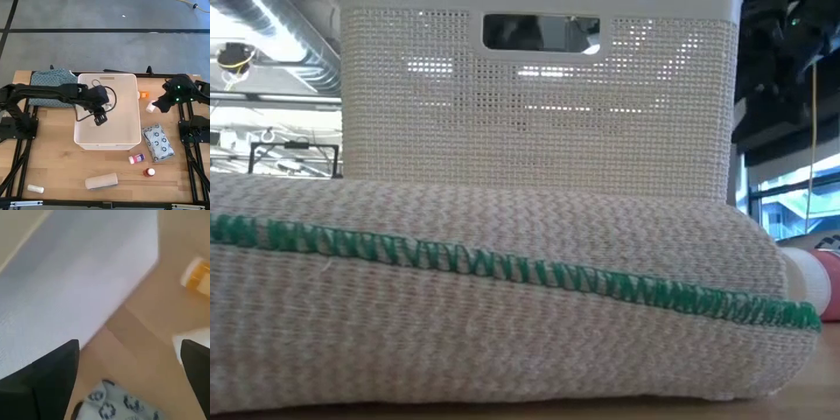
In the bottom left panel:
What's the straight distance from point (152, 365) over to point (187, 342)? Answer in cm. 18.9 cm
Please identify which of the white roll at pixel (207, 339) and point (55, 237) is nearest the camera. point (55, 237)
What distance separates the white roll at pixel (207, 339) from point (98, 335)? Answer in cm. 16.3 cm
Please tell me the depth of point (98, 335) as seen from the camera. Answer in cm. 31.8 cm
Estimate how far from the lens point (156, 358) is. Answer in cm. 27.2 cm
